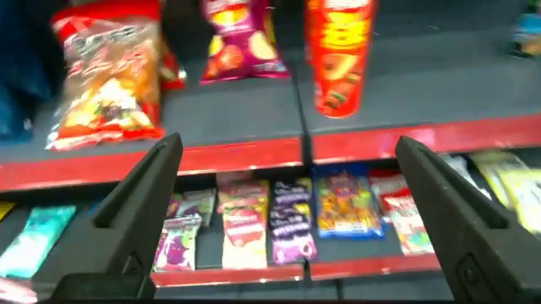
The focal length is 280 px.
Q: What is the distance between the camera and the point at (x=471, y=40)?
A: That's 21.6 inches.
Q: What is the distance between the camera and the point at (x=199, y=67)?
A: That's 22.7 inches.
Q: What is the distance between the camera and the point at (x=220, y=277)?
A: That's 27.2 inches.
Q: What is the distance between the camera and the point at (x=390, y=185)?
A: That's 30.5 inches.
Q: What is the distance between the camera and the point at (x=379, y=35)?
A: That's 23.2 inches.
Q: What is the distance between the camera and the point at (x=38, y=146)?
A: That's 17.4 inches.
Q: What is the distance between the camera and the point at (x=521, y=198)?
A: The camera is 28.4 inches from the point at (x=521, y=198).
